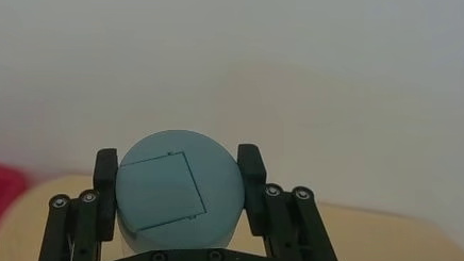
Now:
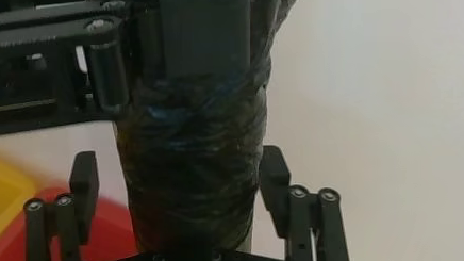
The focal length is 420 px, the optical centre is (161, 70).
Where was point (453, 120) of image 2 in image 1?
[91, 6]
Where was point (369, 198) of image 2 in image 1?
[77, 85]
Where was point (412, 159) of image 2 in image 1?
[84, 44]
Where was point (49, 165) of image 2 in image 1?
out of view
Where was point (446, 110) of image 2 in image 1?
out of view
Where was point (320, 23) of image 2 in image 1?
out of view
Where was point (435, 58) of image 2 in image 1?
out of view
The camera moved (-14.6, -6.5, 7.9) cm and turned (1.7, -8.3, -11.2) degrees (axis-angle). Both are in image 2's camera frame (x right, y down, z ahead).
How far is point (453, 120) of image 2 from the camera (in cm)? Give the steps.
Match in image 1: (91, 6)
Lens distortion: too large to triangulate
Depth by eye: about 21.1 cm
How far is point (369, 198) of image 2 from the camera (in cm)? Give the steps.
Match in image 1: (77, 85)
Lens distortion: small
Corrected for the turn = (77, 85) rotated by (-1.7, 8.3, 11.2) degrees = (136, 87)
Parallax in x = 136 - 369 = -233 px
Pixels from centre = 136 - 161 = -25 px
Depth = (focal length * move right - pixels from centre * move ahead) / parallax = (420 * (-14.6) - (-25) * 7.9) / (-233) = (-6132 - (-197.5)) / (-233) = -5934.5 / (-233) = 25.5 cm
